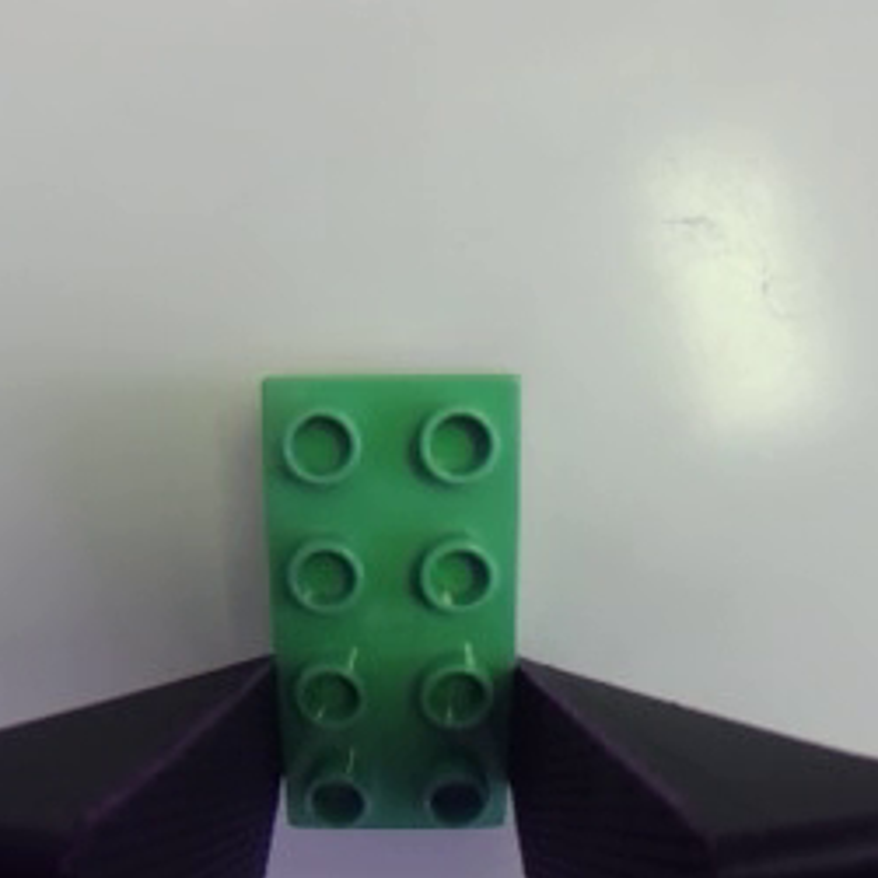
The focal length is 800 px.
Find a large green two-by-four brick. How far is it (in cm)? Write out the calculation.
Pixel: (397, 582)
Endpoints: (271, 601), (515, 601)
Span in the image = 515 − 271 = 244 px
Real span ≈ 3.3 cm
Depth = focal length × real span ÷ span in the image = 800 × 3.3 ÷ 244 = 10.8 cm
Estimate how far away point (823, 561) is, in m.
0.12
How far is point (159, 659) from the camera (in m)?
0.13
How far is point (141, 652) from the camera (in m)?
0.13
